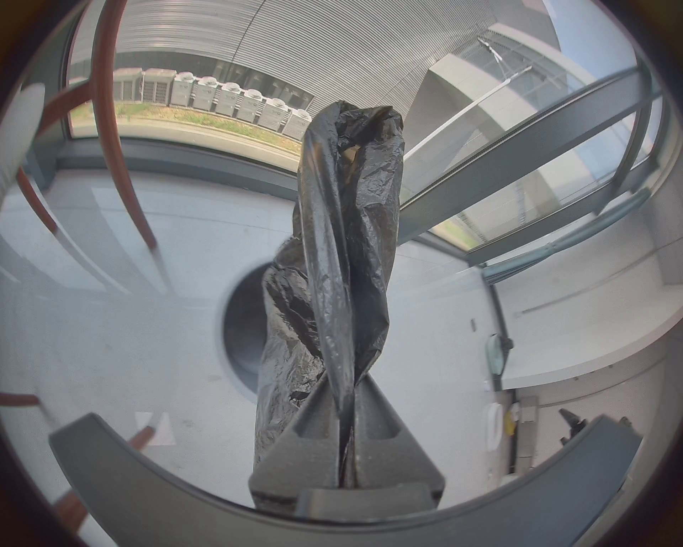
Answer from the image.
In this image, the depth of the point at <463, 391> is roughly 921 mm.
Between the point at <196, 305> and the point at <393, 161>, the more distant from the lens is the point at <196, 305>.
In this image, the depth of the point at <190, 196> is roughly 406 mm.
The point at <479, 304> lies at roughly 1692 mm from the camera.
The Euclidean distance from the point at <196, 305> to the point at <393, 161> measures 461 mm.
